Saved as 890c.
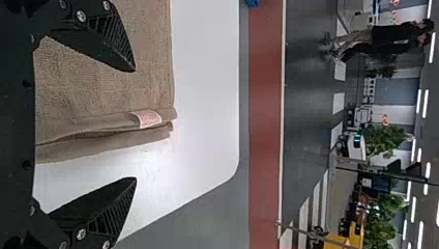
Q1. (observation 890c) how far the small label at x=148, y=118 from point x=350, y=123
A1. 9.40 m

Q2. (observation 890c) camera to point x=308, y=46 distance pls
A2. 3.82 m

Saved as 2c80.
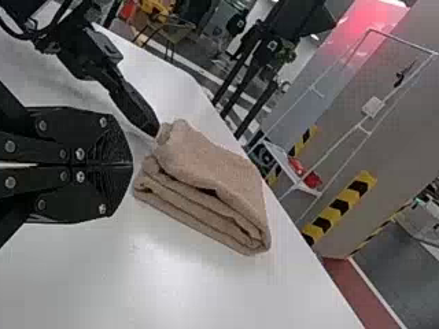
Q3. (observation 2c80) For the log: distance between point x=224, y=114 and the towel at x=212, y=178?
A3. 2.19 m

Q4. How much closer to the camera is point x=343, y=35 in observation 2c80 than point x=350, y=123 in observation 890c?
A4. 5.82 m

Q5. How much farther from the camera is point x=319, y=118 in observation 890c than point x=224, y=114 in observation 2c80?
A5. 2.31 m

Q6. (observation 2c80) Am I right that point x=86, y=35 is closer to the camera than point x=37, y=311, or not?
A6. nope

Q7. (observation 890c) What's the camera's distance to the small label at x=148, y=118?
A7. 0.24 m

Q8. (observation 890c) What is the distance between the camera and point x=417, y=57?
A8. 10.82 m

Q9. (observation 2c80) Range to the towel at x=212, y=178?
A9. 0.37 m

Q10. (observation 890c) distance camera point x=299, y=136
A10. 3.79 m

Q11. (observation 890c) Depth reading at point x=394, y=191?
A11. 10.89 m

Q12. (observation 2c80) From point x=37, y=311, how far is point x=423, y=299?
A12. 4.08 m

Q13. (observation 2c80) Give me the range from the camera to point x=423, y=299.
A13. 3.20 m

